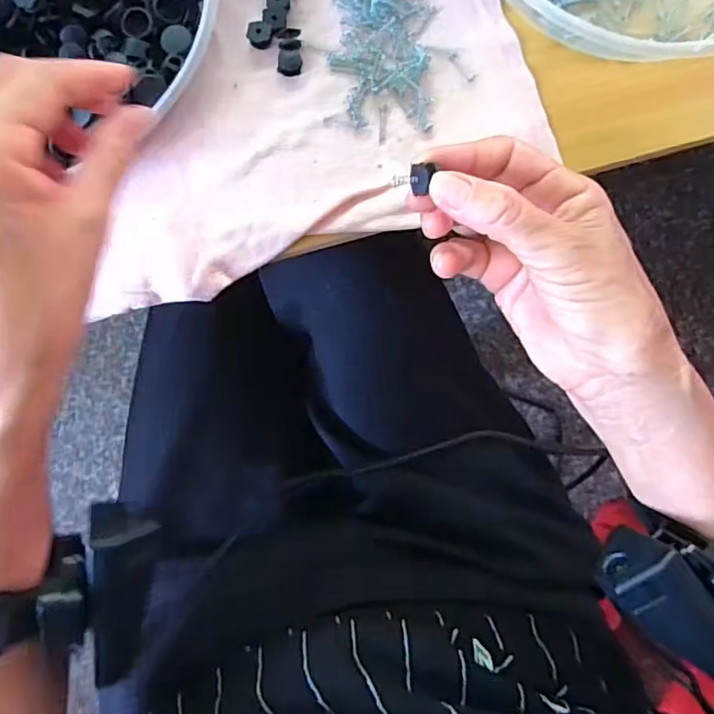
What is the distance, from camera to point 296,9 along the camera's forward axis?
298 mm

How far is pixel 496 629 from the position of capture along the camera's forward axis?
0.329 meters

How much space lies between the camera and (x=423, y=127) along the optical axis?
0.985ft

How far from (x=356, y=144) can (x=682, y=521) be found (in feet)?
0.776

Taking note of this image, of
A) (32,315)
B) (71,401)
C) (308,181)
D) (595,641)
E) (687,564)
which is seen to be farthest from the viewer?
(71,401)

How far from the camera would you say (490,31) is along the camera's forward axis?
1.003 feet

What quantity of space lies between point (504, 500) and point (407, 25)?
0.295m

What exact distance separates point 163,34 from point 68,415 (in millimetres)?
642

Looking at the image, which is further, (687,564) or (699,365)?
(699,365)

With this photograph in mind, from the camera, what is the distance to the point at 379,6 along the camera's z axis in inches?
11.73

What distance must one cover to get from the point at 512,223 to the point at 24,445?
203 mm

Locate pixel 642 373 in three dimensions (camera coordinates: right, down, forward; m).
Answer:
(0.113, 0.003, 0.240)

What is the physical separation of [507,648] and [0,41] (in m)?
0.398

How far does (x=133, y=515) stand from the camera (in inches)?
9.93

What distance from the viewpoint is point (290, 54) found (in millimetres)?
291

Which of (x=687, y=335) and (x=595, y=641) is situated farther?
(x=687, y=335)

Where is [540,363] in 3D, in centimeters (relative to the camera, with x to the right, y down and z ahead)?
(8.3, -0.1, 27.2)

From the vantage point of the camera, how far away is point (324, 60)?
0.296 m

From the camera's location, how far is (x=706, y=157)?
0.867 m

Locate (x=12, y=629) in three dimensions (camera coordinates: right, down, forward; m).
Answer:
(-0.140, 0.107, 0.236)

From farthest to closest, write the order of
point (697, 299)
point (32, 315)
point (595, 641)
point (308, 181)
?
point (697, 299), point (595, 641), point (308, 181), point (32, 315)

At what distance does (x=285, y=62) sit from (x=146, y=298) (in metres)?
0.151

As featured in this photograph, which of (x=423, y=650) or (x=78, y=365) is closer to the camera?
(x=423, y=650)
